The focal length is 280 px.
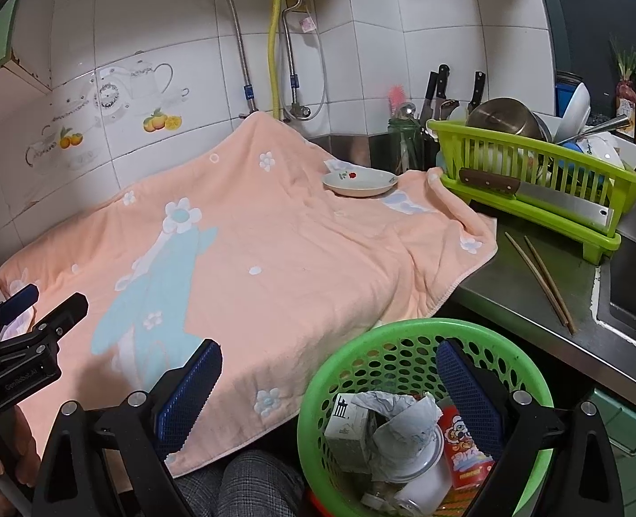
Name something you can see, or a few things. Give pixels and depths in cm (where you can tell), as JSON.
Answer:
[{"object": "shallow dish", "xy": [358, 183]}, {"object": "chopsticks", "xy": [540, 280], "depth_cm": 28.9}, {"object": "trash", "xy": [399, 431], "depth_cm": 22.1}, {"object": "green basket", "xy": [367, 341], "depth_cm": 30.9}]

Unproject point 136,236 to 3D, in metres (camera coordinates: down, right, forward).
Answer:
(-0.055, -0.424, 0.542)

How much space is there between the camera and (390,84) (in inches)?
27.05

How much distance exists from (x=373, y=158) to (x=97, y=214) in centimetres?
73.0

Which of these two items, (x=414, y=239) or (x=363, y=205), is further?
(x=363, y=205)

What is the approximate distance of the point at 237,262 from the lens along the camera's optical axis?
0.430 meters

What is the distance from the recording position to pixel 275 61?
60.2cm

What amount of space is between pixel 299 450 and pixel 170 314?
251 millimetres

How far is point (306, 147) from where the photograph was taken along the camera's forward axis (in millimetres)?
667

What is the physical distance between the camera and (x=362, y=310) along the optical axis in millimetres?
325

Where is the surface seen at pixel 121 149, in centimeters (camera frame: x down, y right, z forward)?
(-25.9, -46.6, 49.0)

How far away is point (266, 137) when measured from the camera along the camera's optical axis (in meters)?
0.620

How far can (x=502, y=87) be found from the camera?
0.506 metres

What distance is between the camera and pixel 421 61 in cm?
65.5

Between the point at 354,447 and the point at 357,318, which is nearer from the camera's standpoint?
the point at 354,447

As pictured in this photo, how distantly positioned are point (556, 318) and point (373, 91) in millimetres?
709

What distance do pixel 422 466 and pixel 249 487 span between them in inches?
8.58

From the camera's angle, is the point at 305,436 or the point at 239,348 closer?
the point at 305,436
